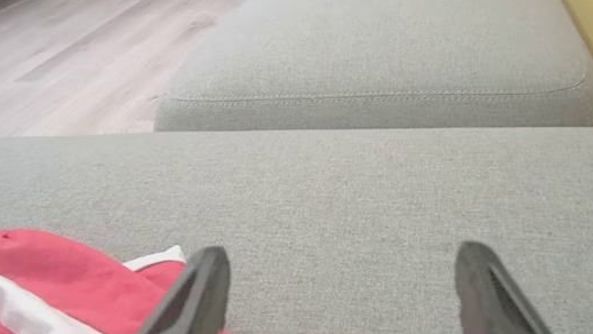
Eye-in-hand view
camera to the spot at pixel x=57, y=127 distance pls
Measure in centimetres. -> 156.1 centimetres.
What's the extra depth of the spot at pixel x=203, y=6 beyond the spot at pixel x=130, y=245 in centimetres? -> 215.1 centimetres.
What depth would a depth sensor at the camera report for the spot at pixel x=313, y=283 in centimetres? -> 31.3 centimetres.
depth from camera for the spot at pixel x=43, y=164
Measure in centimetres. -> 52.1 centimetres.
